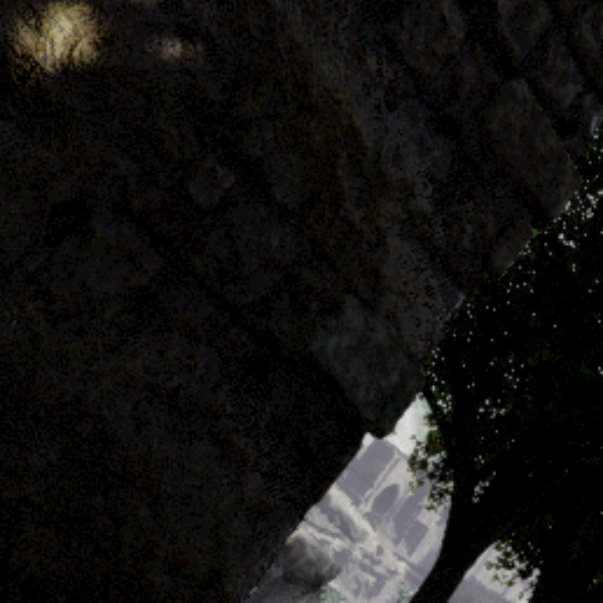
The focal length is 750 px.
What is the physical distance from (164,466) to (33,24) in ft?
5.57

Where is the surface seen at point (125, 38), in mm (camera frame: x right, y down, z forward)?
(-603, -901, 2417)

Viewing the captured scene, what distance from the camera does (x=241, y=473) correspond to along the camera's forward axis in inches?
126

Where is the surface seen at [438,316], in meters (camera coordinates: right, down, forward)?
(0.63, 0.04, 3.55)

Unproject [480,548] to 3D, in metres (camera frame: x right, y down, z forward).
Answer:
(2.00, 2.71, 9.15)

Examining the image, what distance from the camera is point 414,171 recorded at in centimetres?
325

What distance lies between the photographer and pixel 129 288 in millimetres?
2700

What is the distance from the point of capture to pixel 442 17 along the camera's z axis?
3114mm

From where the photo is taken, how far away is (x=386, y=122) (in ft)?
10.2

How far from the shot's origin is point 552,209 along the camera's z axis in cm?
372

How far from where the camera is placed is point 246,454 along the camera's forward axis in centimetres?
317

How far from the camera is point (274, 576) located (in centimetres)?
2963

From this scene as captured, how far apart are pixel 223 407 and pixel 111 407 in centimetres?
47

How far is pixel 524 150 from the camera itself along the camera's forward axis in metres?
3.52
